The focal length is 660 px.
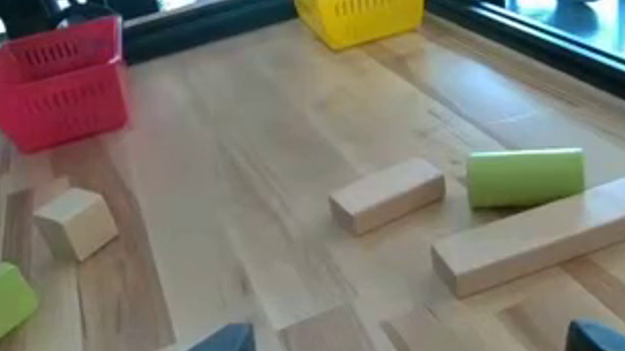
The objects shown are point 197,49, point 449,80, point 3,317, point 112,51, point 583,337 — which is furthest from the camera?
point 197,49

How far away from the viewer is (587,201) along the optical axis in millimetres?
320

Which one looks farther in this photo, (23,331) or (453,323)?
(23,331)

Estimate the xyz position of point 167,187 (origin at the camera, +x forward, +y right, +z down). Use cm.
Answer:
(45.4, -9.7, 0.9)

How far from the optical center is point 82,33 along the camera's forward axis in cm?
64.9

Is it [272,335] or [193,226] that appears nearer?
[272,335]

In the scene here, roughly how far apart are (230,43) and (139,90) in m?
0.121

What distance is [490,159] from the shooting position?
0.351m

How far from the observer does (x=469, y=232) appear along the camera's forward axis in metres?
0.318

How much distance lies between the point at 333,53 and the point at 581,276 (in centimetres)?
37.5

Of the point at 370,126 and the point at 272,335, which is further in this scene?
the point at 370,126

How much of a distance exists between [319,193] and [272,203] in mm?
29

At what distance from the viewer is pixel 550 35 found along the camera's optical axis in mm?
520

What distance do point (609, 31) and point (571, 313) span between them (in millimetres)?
2817

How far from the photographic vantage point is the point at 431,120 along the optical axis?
1.531 feet

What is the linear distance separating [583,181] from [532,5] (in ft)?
10.342

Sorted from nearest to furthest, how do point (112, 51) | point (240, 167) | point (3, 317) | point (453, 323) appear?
1. point (453, 323)
2. point (3, 317)
3. point (240, 167)
4. point (112, 51)

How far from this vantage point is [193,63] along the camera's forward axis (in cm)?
67.1

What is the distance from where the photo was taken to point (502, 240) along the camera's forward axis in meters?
0.309

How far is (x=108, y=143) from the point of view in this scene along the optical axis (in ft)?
1.766

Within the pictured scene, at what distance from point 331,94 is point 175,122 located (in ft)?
0.424

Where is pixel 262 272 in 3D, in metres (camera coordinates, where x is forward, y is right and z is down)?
(0.350, -0.026, 0.052)

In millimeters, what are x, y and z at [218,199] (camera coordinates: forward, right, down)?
(426, -60, 16)
